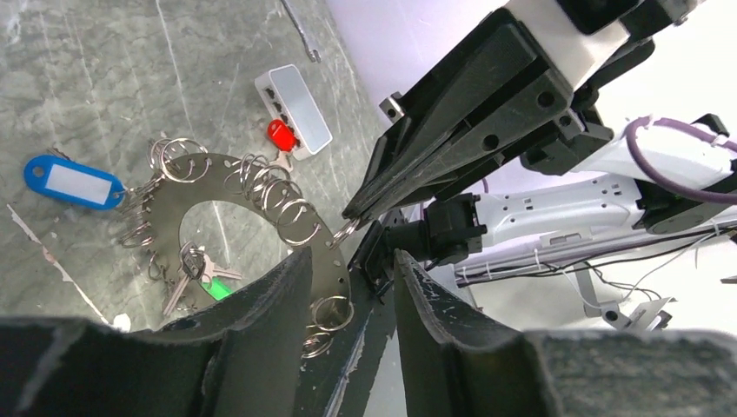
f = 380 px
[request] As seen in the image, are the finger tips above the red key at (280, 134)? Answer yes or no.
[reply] No.
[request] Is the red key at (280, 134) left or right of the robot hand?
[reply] Left.
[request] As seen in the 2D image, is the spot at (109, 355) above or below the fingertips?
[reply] Below.
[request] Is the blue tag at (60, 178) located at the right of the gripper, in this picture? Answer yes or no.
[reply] No.
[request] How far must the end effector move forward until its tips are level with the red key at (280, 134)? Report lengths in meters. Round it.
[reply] Approx. 0.24 meters.
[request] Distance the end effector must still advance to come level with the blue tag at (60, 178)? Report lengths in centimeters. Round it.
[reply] Approx. 6 centimeters.
